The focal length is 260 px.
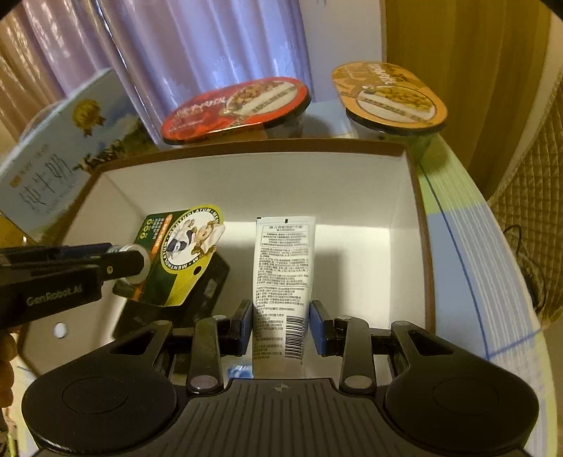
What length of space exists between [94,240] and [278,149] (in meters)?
0.251

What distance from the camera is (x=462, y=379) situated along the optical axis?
0.162 feet

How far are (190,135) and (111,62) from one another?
1129 millimetres

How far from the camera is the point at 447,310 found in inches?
8.58

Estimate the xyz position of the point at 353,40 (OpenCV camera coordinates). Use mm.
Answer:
(169, -471, 460)

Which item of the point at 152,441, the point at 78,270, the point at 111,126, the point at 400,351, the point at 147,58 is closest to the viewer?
the point at 152,441

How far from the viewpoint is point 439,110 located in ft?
0.791

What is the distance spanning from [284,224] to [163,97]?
4.312ft

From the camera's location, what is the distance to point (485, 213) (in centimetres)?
25.9

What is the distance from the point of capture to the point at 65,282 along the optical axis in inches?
3.84

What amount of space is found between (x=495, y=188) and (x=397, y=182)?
2.411 ft

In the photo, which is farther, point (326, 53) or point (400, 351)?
point (326, 53)

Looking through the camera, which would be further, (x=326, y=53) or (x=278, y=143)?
(x=326, y=53)

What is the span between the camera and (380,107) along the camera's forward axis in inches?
10.16

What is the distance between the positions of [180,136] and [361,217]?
23.9cm

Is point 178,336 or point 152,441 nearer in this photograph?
point 152,441

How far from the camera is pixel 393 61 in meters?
0.363

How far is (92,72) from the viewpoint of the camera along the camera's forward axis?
846 mm

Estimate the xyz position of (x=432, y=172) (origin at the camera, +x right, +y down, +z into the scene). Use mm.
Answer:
(208, -97, 308)

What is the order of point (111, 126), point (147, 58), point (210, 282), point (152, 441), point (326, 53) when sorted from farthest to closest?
point (147, 58) > point (326, 53) > point (111, 126) > point (210, 282) > point (152, 441)

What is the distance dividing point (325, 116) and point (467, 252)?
31.3 cm

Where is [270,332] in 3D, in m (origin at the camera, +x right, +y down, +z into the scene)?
(-0.005, 0.048, 0.135)

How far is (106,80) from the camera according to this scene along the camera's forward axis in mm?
274
